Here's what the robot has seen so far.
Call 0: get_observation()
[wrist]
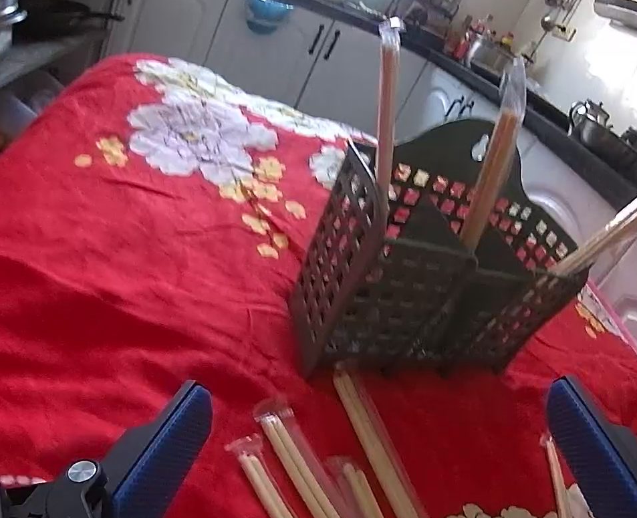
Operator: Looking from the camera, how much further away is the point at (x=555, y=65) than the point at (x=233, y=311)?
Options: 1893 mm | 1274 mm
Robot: 1274 mm
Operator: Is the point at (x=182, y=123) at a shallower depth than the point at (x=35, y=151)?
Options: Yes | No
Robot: No
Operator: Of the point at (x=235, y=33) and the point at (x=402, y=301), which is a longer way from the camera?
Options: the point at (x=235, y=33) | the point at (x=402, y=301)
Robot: the point at (x=235, y=33)
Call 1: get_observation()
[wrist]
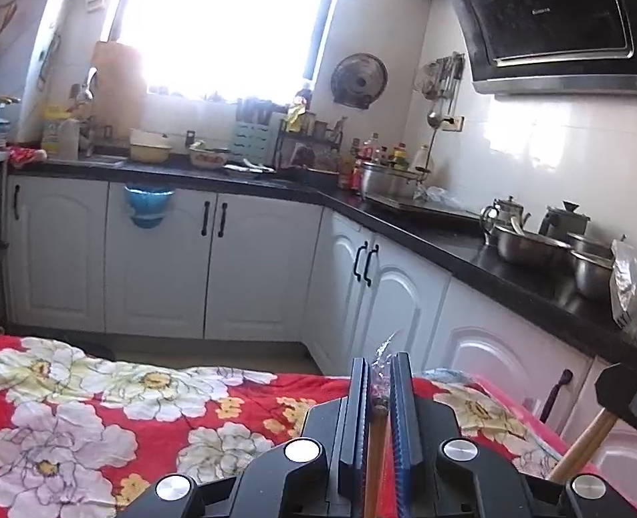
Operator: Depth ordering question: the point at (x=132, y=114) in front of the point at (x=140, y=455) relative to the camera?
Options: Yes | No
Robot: No
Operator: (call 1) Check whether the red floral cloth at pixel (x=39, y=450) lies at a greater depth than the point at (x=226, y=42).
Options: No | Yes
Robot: No
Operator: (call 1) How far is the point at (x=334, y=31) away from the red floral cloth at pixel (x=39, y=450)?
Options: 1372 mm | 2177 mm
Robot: 2177 mm
